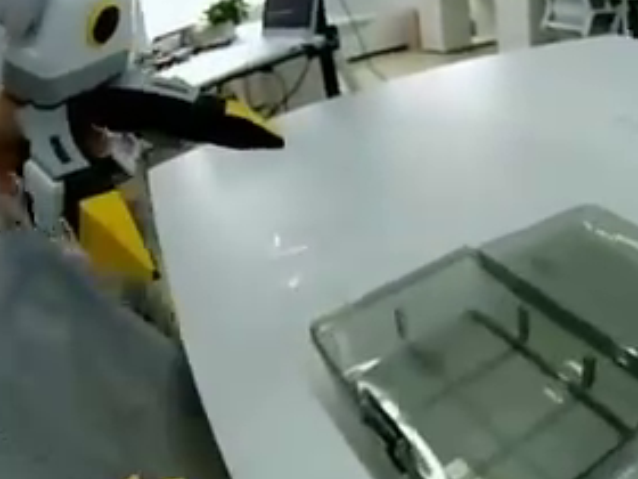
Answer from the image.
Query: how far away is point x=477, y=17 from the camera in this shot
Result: The depth is 4233 mm.
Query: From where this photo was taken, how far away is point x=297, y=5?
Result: 920 mm from the camera.
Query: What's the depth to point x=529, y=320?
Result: Depth: 255 mm.
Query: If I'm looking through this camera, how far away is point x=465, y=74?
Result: 846 mm.
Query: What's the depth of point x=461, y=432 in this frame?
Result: Depth: 229 mm.
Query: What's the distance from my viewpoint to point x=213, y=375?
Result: Roughly 327 mm from the viewpoint.
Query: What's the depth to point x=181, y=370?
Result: I'd say 351 mm.
